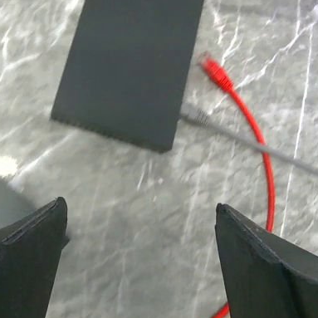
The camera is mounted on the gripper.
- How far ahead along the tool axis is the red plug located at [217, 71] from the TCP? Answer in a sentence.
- The approach depth from the fingertips to the red plug located at [217, 71] is about 18.6 cm.
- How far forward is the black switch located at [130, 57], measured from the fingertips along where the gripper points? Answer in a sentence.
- Along the tool axis, the black switch located at [130, 57] sits beyond the tool tip by 15.7 cm.
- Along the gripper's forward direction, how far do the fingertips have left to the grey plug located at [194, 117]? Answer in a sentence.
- Along the tool axis, the grey plug located at [194, 117] sits beyond the tool tip by 14.0 cm.
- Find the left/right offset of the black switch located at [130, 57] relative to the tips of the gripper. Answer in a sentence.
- The left-right offset of the black switch located at [130, 57] with respect to the end effector is 1.5 cm left.
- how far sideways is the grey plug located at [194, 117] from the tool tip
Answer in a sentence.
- Taken left-right from the claw, the grey plug located at [194, 117] is located 4.1 cm right.
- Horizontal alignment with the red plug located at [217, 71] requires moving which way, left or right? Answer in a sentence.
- Relative to my fingers, the red plug located at [217, 71] is on my right.
